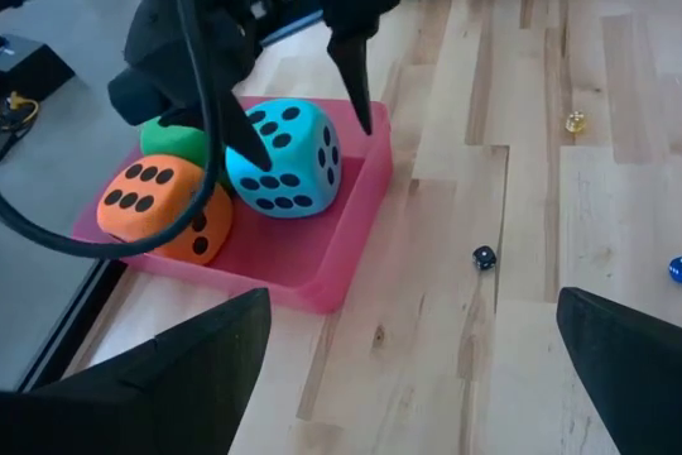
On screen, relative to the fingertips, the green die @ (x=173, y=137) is higher.
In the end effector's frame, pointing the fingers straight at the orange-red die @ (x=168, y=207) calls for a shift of 7.2 in to the left and 1.5 in down.
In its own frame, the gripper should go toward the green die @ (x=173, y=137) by 7.9 in to the left and 0.4 in up.
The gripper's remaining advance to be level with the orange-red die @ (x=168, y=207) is 8.7 in.
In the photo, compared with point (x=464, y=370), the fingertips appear higher.
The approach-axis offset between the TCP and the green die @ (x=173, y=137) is 11.1 in.
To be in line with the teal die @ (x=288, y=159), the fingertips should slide 3.3 in to the left.
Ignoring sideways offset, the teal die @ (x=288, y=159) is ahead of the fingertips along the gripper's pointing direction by 9.1 in.
